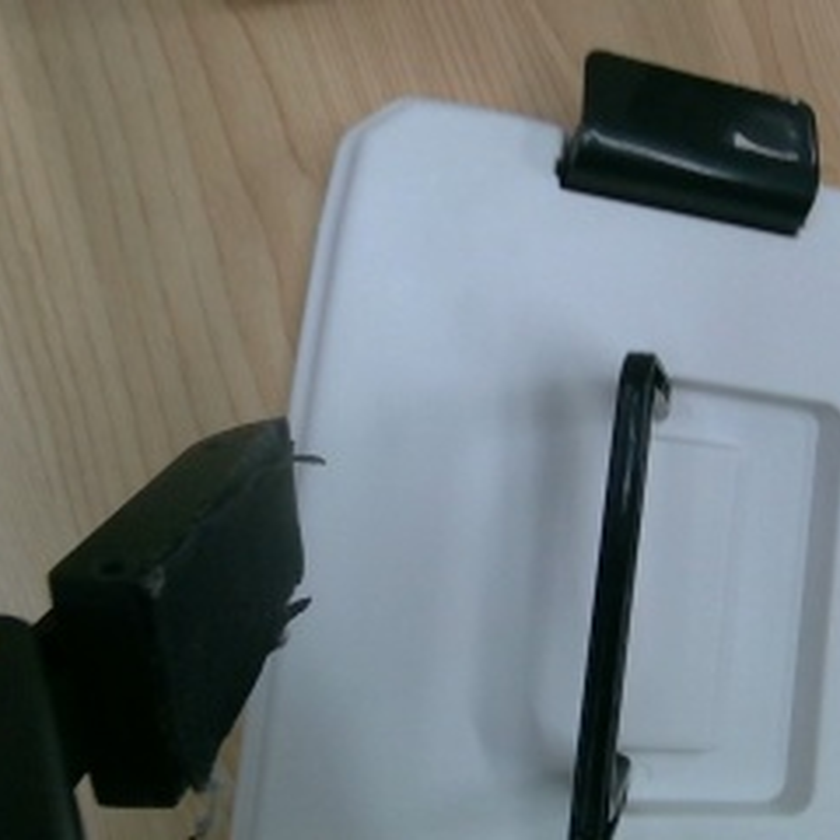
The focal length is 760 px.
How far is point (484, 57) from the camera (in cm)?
21.8
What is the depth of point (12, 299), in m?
0.188
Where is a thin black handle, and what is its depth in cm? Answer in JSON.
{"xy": [645, 393], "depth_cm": 16.0}
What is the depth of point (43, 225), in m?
0.190
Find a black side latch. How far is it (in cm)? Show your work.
Pixel: (691, 145)
Edge pixels: (584, 120), (818, 178)
Apparent size = √((818 − 584)² + (178 − 120)²) = 241 px
True size ≈ 6.4 cm
Distance = focal length × true size ÷ apparent size = 760 × 6.4 ÷ 241 = 20.2 cm
